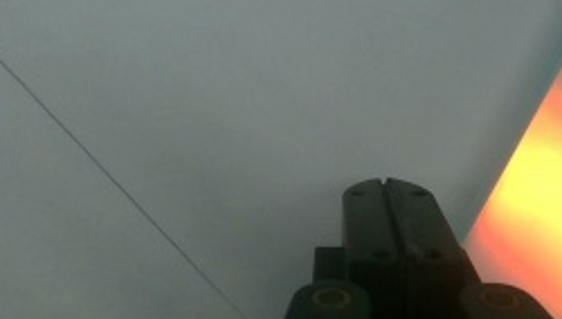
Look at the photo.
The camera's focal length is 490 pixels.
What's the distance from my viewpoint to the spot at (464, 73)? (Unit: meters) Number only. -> 0.113
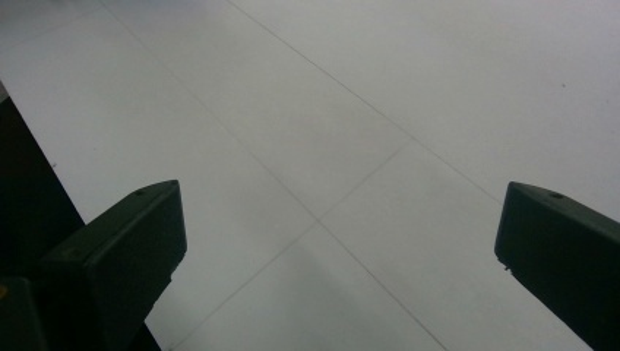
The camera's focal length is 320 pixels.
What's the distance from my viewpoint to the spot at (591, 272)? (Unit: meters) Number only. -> 0.065
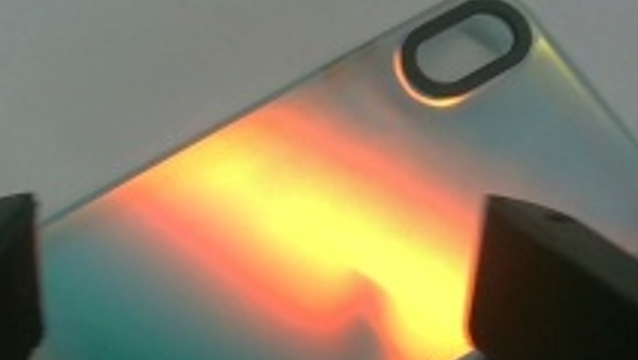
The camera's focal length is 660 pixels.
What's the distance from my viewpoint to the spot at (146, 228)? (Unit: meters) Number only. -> 0.155
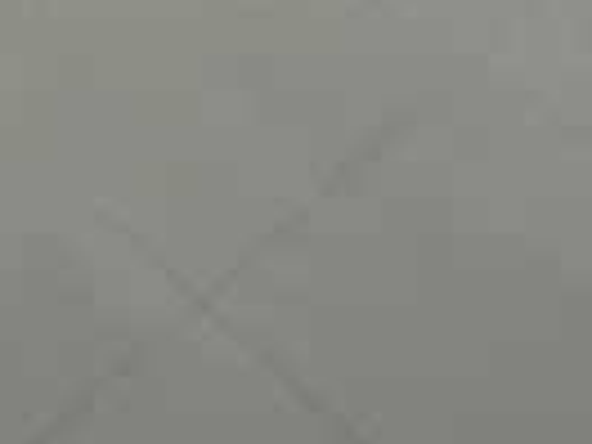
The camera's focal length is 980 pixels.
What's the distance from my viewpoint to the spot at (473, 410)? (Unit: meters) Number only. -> 0.200
